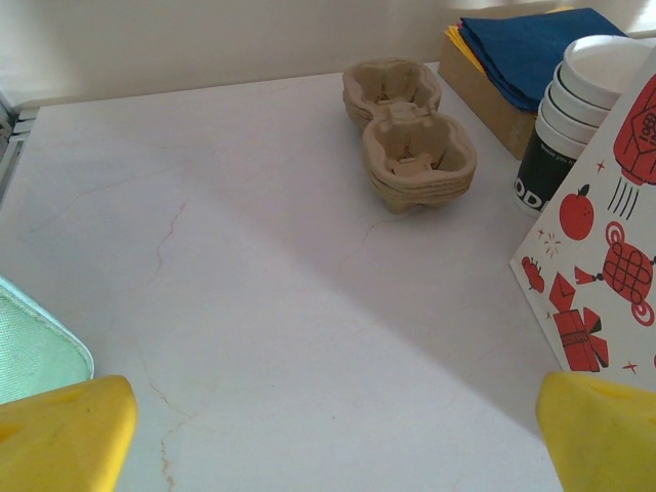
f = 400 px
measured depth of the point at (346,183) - 464 millimeters
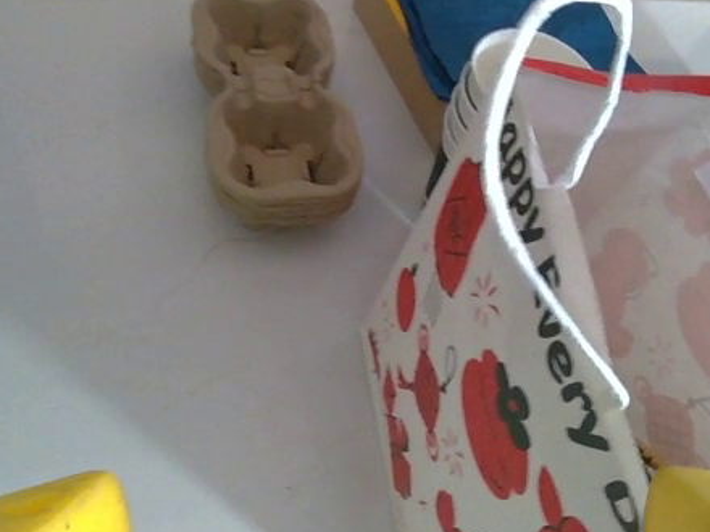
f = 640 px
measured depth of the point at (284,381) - 425 millimeters
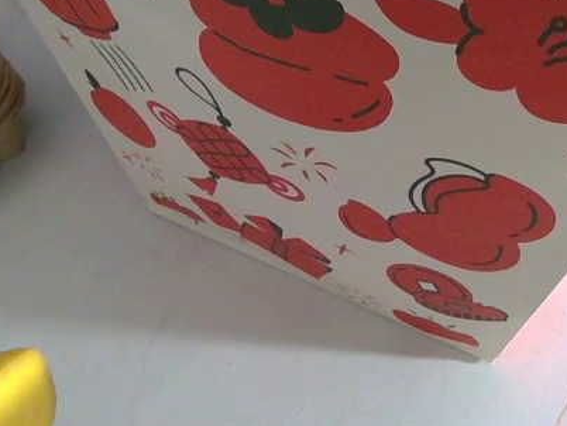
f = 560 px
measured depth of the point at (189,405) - 282 millimeters
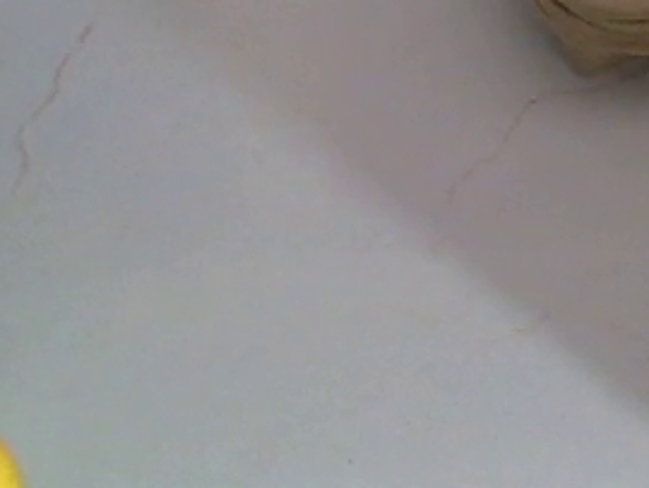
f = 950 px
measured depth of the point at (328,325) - 375 millimeters
